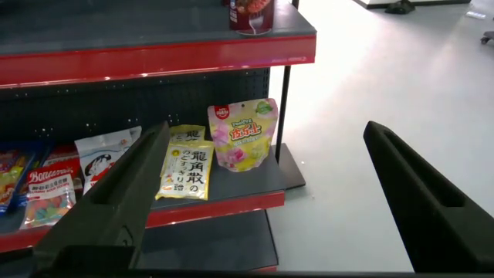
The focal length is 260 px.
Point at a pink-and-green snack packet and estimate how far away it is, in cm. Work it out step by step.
Position in the image: (241, 135)
Opposite edges: (212, 141), (274, 131)
Span in pixels = √((274 − 212)² + (141 − 131)²) = 63 px
True span ≈ 16.5 cm
Distance from the camera = focal length × true span ÷ span in pixels = 260 × 16.5 ÷ 63 = 68.1 cm
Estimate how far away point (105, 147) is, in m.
0.70
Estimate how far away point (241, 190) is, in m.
0.68
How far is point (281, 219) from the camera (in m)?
1.17
